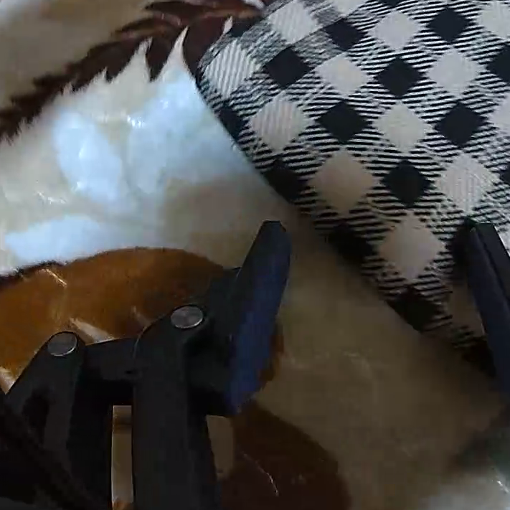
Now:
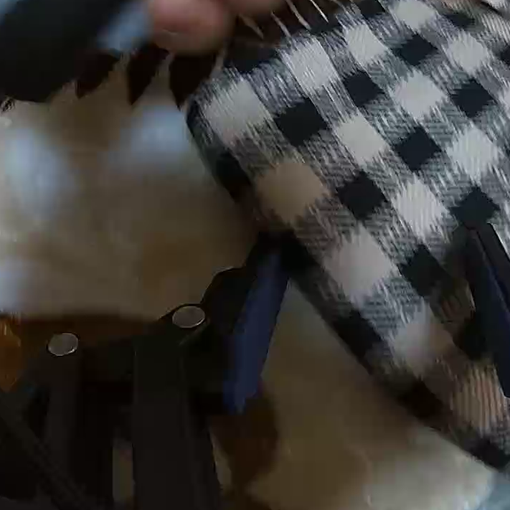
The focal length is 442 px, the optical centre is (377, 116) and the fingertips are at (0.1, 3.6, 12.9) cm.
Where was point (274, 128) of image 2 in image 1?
[262, 73]
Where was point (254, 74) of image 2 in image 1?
[245, 35]
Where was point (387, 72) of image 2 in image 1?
[367, 16]
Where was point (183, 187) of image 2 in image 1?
[201, 136]
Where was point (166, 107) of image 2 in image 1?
[183, 74]
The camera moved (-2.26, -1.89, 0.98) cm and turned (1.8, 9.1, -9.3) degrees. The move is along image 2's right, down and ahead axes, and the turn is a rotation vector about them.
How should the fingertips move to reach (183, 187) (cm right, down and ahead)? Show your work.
Same point in image 1: (201, 136)
Lens distortion: noticeable, but triangulation still works here
With the camera's turn undone = (201, 136) rotated by (-1.8, -9.1, 9.3) degrees = (111, 115)
Shift in x = 111 − 183 = -72 px
Pixels from centre = 111 − 377 = -266 px
Depth = (focal length × move right − pixels from centre × move ahead) ÷ shift = (442 × (-2.26) − (-266) × 0.98) ÷ (-72) = (-998.92 − (-260.68)) ÷ (-72) = -738.24 ÷ (-72) = 10.3 cm
Right of the camera ≈ -4.8 cm
Down from the camera ≈ 1.8 cm
From the fingertips = (right, down, depth) − fingertips = (-4.8, 1.8, 10.3) − (0.1, 3.6, 12.9) = (-4.9, -1.8, -2.6) cm
Between the fingers? no
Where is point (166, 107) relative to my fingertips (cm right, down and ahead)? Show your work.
Same point in image 1: (183, 74)
Lens distortion: noticeable, but triangulation still works here
With the camera's turn undone = (183, 74) rotated by (-1.8, -9.1, 9.3) degrees = (103, 46)
Shift in x = 103 − 166 = -63 px
Pixels from centre = 103 − 377 = -274 px
Depth = (focal length × move right − pixels from centre × move ahead) ÷ shift = (442 × (-2.26) − (-274) × 0.98) ÷ (-63) = (-998.92 − (-268.52)) ÷ (-63) = -730.4 ÷ (-63) = 11.6 cm
Right of the camera ≈ -6.0 cm
Down from the camera ≈ -0.3 cm
From the fingertips = (right, down, depth) − fingertips = (-6.0, -0.3, 11.6) − (0.1, 3.6, 12.9) = (-6.1, -3.9, -1.3) cm
Between the fingers? no
